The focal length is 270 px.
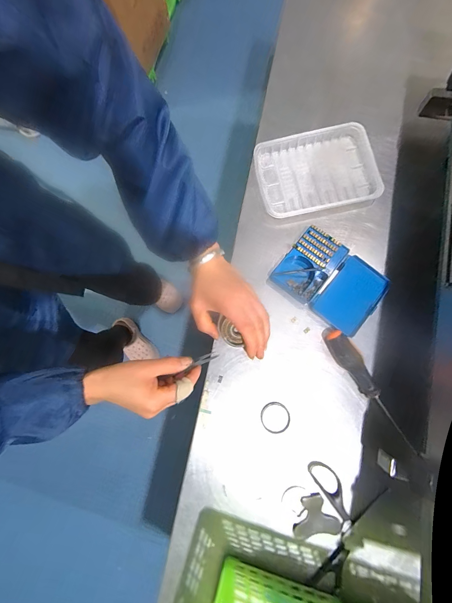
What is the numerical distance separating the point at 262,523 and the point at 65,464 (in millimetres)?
1176

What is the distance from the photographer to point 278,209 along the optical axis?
1.421 feet

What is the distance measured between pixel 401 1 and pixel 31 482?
5.947ft

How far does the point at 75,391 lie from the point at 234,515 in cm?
26.5

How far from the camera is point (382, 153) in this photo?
1.499 ft

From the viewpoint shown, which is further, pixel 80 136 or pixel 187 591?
pixel 187 591

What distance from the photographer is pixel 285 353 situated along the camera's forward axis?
0.394 m

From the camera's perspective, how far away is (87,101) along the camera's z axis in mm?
238

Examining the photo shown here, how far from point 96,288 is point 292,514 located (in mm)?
558

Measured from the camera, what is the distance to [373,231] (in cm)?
42.4

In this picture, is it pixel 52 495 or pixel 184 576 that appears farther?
pixel 52 495

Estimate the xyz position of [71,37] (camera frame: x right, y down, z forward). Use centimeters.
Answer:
(-12.0, -20.4, 20.6)

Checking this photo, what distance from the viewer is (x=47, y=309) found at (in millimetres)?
524

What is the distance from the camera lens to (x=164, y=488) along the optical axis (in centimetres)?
115.1

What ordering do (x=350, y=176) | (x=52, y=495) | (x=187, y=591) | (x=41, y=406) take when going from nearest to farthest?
1. (x=41, y=406)
2. (x=187, y=591)
3. (x=350, y=176)
4. (x=52, y=495)

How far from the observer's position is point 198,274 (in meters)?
0.370

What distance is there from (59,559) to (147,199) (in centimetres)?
145.1

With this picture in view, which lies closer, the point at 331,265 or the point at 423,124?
the point at 331,265

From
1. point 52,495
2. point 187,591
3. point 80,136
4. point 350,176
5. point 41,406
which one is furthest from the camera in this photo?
point 52,495

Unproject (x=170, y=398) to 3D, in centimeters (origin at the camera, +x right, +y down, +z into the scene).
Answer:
(-7.2, 12.6, 34.5)

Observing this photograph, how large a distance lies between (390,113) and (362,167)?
5.26 inches

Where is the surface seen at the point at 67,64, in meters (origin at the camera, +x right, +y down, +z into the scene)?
(-0.125, -0.187, 0.210)

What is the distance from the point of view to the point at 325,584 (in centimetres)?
33.6
